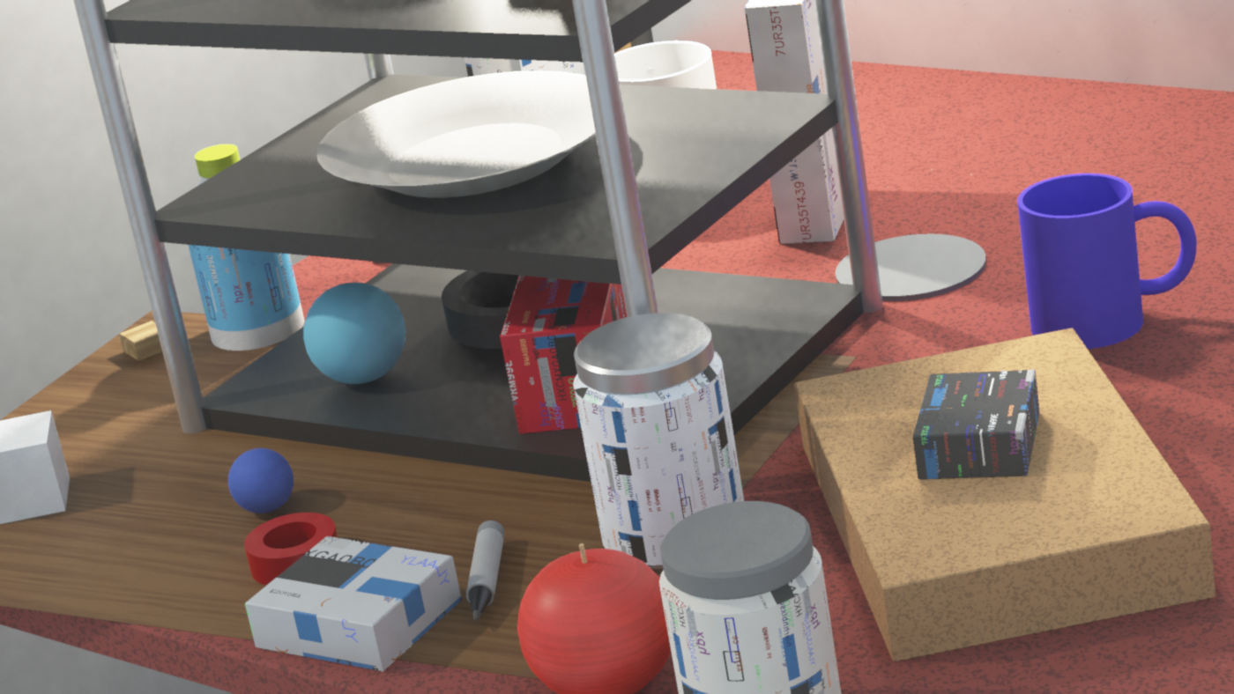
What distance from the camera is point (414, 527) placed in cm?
159.1

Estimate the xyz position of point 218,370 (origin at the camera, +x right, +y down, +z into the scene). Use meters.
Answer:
(-0.276, 0.016, 1.853)

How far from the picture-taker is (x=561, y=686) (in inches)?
53.39

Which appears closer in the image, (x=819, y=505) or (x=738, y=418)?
(x=819, y=505)

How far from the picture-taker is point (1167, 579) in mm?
1370

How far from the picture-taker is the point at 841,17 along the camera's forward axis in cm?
168.5

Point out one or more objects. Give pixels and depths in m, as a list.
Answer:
- mug [1092, 256]: 1.639 m
- block [141, 341]: 1.886 m

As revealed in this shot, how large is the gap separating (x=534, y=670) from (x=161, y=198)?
93.1cm

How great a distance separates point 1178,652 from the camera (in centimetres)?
133.7

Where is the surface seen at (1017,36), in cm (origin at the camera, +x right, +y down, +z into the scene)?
(31.8, -24.7, 212.2)

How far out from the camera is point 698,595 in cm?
126.3

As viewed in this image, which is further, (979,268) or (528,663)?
(979,268)

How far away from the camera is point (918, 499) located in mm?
1431

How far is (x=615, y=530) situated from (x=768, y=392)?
0.686 ft

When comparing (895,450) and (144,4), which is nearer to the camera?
(895,450)

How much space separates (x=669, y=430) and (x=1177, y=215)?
0.398 metres

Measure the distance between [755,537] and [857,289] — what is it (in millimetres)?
509

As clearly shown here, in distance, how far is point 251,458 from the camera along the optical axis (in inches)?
63.90
